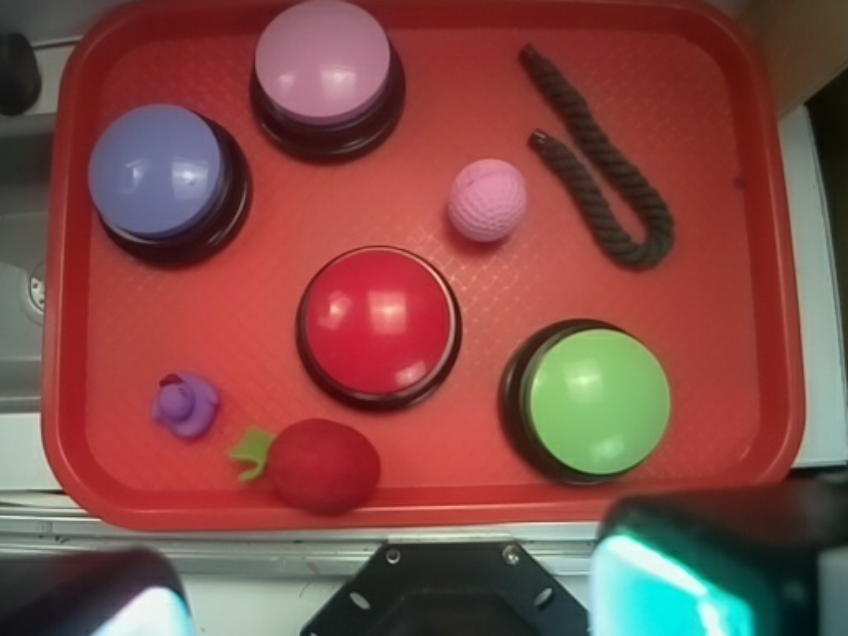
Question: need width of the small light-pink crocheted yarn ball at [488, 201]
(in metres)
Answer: 0.039 metres

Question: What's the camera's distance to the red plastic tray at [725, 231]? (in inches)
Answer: 11.9 inches

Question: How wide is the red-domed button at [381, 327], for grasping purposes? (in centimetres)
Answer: 8.0 centimetres

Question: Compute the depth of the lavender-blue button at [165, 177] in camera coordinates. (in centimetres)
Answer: 26.9 centimetres

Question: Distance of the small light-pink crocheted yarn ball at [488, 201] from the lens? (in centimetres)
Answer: 26.2 centimetres

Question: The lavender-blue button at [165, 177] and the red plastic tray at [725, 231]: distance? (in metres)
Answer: 0.308 metres

